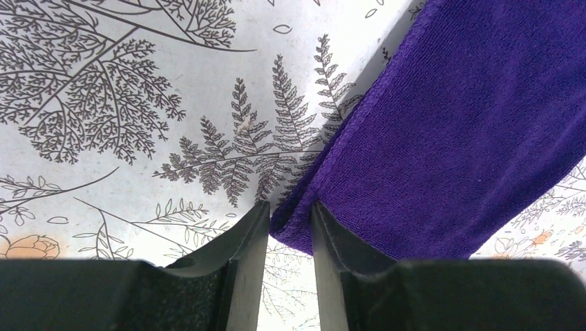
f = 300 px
Guess how far the spot at pixel (200, 236) is from the lens.
Answer: 14.8 cm
How far does the camera sit from the spot at pixel (531, 198)?
Answer: 19.2 cm
What depth would a depth sensor at the camera report for the spot at pixel (352, 34)?
Answer: 11.9 cm
Give the depth of the spot at pixel (439, 201) relative to the camera.
Answer: 17.4 cm
Estimate the true distance between the spot at pixel (352, 34) and the spot at pixel (106, 205).
Answer: 12.5 cm
What depth does the camera see the spot at pixel (327, 18) at?
Answer: 11.3 cm
how far away is the spot at pixel (434, 166) from the camera in this shot
Answer: 16.0 cm
For this image, determine the depth of the spot at pixel (106, 205).
Answer: 12.5 cm
